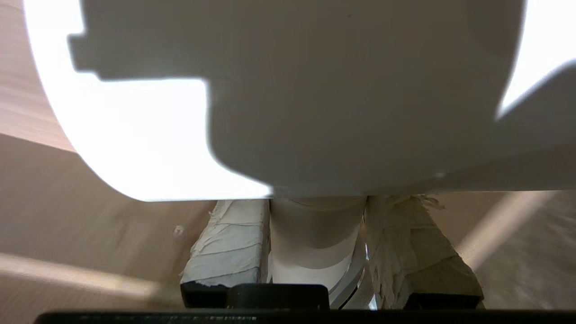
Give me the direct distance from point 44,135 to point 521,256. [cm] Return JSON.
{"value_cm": 42.4}
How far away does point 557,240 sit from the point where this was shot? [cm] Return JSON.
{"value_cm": 22.3}
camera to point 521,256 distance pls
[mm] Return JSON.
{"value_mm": 247}
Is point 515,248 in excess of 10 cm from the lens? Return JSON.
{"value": true}
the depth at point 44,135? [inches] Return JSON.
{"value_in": 9.7}
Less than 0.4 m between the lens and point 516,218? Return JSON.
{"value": true}
